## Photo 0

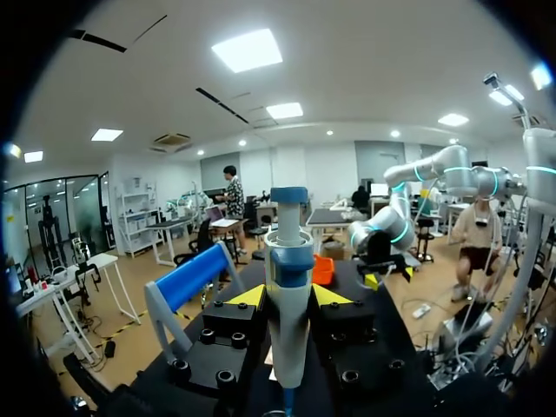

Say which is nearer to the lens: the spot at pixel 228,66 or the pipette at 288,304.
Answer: the pipette at 288,304
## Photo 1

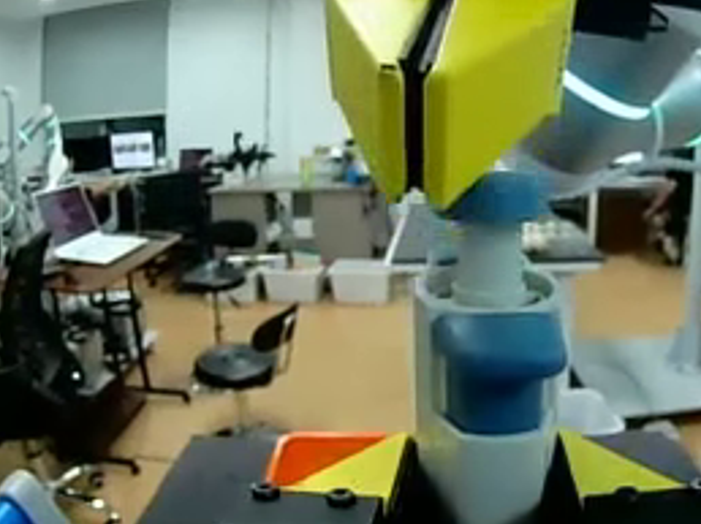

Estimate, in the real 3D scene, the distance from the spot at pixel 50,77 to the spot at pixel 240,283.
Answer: 4.61 metres
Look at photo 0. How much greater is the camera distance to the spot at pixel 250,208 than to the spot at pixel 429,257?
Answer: 2.44 metres
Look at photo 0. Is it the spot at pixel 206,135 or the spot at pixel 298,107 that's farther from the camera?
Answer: the spot at pixel 206,135
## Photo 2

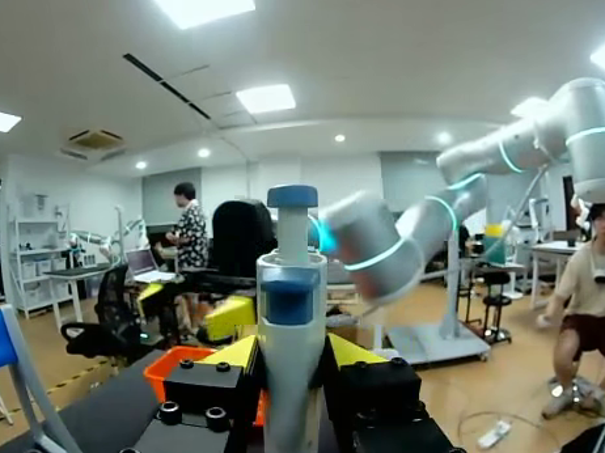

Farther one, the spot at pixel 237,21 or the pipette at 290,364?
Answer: the spot at pixel 237,21
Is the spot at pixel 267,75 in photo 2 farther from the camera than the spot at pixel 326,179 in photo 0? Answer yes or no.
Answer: no
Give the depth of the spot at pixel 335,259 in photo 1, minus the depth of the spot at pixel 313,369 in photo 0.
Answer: 3.71 metres
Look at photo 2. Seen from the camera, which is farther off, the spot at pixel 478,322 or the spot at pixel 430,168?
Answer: the spot at pixel 430,168
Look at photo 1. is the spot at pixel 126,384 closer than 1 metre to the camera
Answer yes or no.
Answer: no
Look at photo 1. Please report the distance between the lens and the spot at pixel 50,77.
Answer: 5.59 metres
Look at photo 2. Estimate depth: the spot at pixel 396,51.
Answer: 2.08 metres
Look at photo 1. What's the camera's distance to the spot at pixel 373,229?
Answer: 4.01 metres
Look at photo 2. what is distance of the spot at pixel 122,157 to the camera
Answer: 3.97 metres
